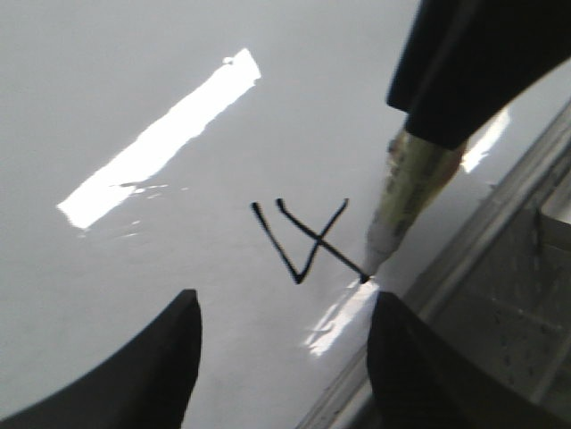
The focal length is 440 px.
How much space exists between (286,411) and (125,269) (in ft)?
0.352

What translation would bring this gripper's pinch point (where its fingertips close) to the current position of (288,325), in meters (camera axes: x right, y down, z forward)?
(0.002, 0.034, 0.114)

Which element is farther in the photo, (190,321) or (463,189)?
(463,189)

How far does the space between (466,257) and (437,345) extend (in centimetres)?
18.4

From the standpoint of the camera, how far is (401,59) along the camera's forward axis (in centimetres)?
15.8

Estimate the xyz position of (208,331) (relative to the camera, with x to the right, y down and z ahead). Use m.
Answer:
(-0.039, 0.068, 0.223)

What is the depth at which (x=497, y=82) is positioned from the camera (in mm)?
135

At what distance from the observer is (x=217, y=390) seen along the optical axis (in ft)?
0.704

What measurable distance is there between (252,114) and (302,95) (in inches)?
1.40

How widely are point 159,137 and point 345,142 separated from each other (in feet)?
0.369

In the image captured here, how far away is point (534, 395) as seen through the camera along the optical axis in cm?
58.5

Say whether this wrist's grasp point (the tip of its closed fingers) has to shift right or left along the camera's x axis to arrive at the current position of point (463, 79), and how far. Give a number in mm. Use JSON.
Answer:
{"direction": "right", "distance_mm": 55}

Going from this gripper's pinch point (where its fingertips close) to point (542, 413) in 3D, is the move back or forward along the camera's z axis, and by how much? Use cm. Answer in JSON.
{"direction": "back", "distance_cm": 5.1}

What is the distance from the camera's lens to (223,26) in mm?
290

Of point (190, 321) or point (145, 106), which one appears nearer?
point (190, 321)

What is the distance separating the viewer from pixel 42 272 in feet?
0.721

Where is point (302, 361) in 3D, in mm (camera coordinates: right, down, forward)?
(8, 84, 225)

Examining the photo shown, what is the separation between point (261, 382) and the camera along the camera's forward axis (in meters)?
0.219

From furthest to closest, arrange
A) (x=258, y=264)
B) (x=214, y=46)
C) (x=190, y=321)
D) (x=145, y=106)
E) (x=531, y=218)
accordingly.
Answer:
(x=531, y=218) → (x=214, y=46) → (x=145, y=106) → (x=258, y=264) → (x=190, y=321)

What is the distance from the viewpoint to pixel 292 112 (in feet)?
0.907

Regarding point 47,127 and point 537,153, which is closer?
point 47,127

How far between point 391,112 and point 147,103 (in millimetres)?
153

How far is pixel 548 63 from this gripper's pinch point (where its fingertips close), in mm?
105

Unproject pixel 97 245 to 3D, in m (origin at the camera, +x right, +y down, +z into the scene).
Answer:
(-0.097, 0.025, 0.229)

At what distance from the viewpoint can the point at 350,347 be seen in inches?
9.12

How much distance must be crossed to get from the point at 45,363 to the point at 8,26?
0.639 ft

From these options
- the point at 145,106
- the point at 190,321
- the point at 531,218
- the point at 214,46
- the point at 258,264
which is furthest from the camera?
the point at 531,218
